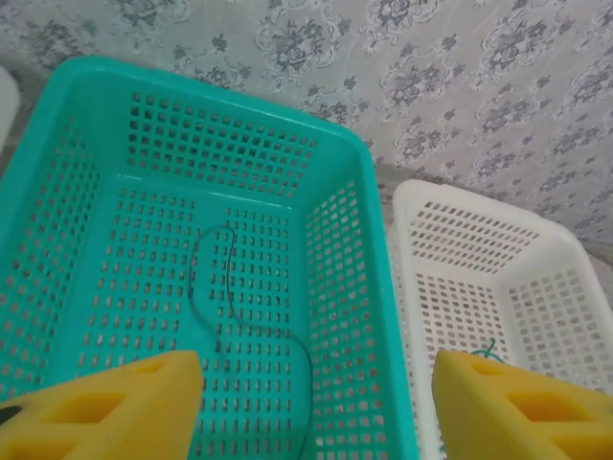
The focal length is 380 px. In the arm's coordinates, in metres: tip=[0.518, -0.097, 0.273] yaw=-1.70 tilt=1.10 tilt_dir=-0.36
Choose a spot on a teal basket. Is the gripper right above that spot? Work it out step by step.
Teal basket: at (137, 158)
Going straight down, the gripper lands at: (185, 446)
Gap right in the picture ≈ -0.090 m
Gap up in the picture ≈ 0.227 m
Picture right, in the arm's axes = (cos(yaw), sin(yaw)) = (cos(-1.70), sin(-1.70)) = (-0.129, -0.992)
Picture up, in the arm's axes = (-sin(yaw), cos(yaw)) = (0.992, -0.129)
Move = gap right × picture right + gap up × picture up = -0.090 × (-0.129, -0.992) + 0.227 × (0.992, -0.129) = (0.237, 0.060) m
New position = tip + move = (0.518, -0.097) + (0.237, 0.060) = (0.755, -0.037) m
Distance to move = √(0.237² + 0.060²) = 0.244 m
Lined up (within 0.02 m)? 0.244 ≥ 0.02, so no
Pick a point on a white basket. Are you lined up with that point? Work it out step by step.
White basket: at (486, 270)
Going straight down, the gripper lands at: (185, 446)
Gap right in the picture ≈ 0.331 m
Gap up in the picture ≈ 0.203 m
Picture right, in the arm's axes = (cos(yaw), sin(yaw)) = (cos(-1.70), sin(-1.70)) = (-0.129, -0.992)
Picture up, in the arm's axes = (-sin(yaw), cos(yaw)) = (0.992, -0.129)
Move = gap right × picture right + gap up × picture up = 0.331 × (-0.129, -0.992) + 0.203 × (0.992, -0.129) = (0.159, -0.355) m
New position = tip + move = (0.518, -0.097) + (0.159, -0.355) = (0.677, -0.452) m
Distance to move = √(0.159² + (-0.355)²) = 0.389 m
Lined up (within 0.02 m)? 0.389 ≥ 0.02, so no
